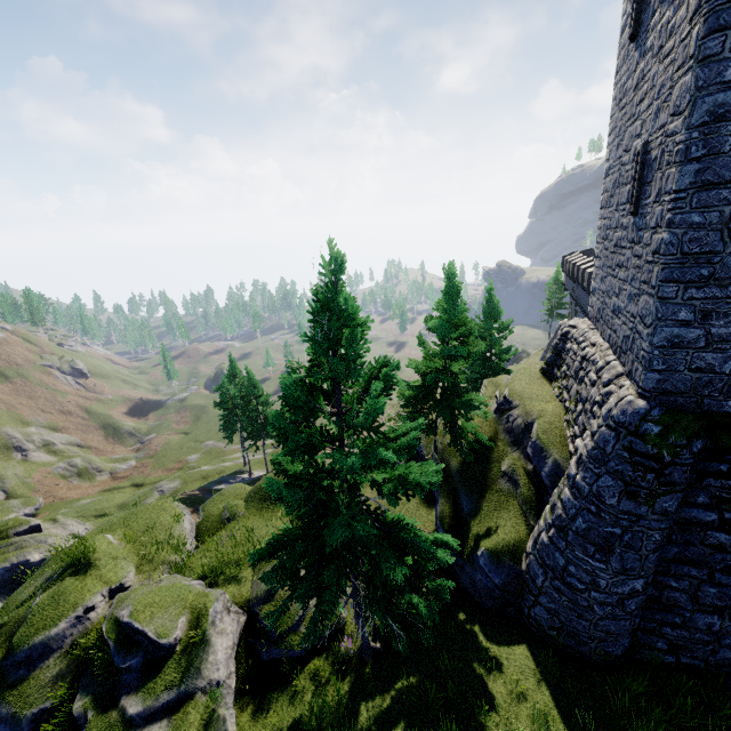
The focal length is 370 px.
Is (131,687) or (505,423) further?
(505,423)

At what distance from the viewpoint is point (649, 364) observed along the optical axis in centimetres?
979

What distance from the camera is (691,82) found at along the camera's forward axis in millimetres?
7934

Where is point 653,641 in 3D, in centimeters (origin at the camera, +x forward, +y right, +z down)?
(1084, 856, 818)

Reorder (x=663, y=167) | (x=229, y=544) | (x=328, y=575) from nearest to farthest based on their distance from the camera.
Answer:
1. (x=328, y=575)
2. (x=663, y=167)
3. (x=229, y=544)

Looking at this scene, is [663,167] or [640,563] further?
[640,563]

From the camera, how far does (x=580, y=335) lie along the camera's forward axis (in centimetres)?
1648

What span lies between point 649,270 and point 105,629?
1950 centimetres

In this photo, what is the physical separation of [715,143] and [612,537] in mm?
9774

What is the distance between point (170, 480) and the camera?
49.3 meters

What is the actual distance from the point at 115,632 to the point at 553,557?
13.8 metres

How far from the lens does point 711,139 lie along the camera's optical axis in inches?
309

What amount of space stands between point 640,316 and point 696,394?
8.08ft

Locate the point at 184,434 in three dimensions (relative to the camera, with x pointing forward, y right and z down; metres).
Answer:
(71.69, -35.51, 13.55)

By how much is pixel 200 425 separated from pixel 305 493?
2913 inches

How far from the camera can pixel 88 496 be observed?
51.4 metres

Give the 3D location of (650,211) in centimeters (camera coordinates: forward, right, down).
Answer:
(1004, 783, -422)

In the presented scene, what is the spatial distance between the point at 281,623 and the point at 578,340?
53.4ft

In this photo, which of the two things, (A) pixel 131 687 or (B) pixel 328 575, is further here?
(A) pixel 131 687

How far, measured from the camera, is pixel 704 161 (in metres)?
8.00

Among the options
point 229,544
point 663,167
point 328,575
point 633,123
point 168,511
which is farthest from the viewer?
point 168,511

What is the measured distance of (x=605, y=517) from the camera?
33.3 ft

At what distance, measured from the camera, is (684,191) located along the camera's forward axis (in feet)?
27.3
